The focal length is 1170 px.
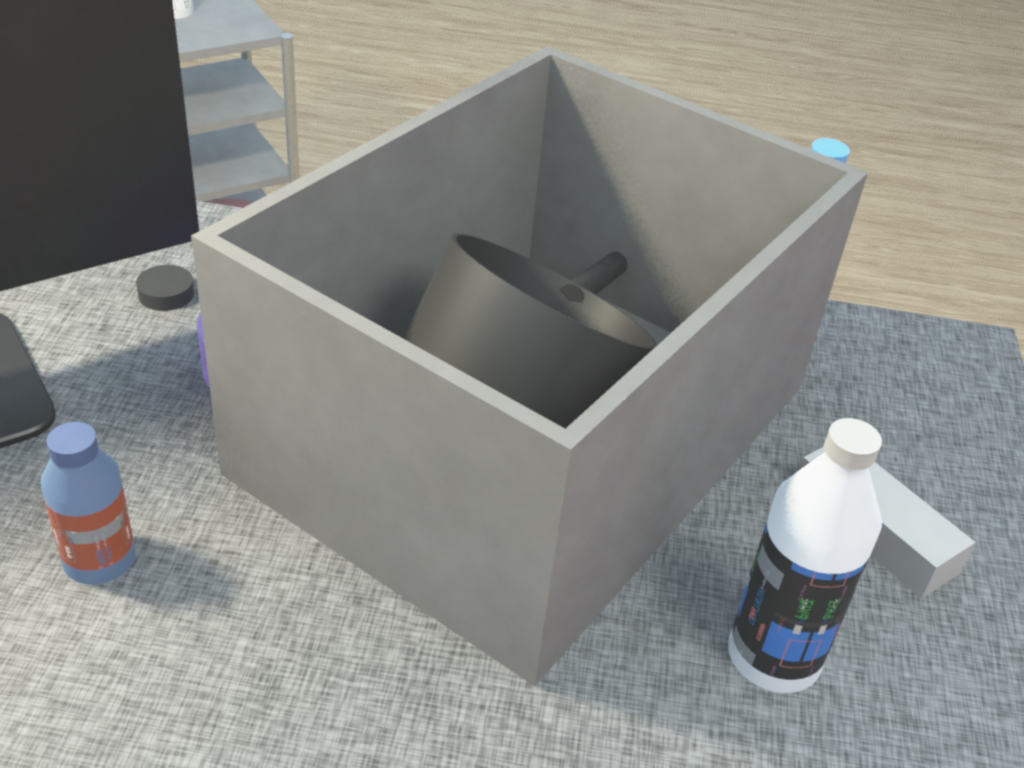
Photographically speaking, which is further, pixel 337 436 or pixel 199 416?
pixel 199 416

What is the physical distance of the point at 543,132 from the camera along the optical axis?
1048 millimetres

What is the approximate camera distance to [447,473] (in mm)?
716

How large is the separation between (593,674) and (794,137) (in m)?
2.686

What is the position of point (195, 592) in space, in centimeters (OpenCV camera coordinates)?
(-22.0, 14.5, 81.5)

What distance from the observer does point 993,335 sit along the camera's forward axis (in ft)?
3.660

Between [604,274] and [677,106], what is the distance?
0.151 metres

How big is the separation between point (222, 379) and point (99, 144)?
217 millimetres

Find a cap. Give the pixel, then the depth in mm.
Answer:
[165,287], 1047 mm

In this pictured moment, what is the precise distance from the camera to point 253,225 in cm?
78.6

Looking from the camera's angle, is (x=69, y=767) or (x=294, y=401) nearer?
(x=69, y=767)

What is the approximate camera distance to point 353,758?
728 millimetres

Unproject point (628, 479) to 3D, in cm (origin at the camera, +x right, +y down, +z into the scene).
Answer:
(7.4, 6.1, 74.3)

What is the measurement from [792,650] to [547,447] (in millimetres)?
241

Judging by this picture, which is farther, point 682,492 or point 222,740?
point 682,492

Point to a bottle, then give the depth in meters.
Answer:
[86,506], 0.765 meters

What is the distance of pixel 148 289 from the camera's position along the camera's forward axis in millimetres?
1043

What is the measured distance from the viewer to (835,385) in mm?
1041

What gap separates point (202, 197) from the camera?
6.712 ft
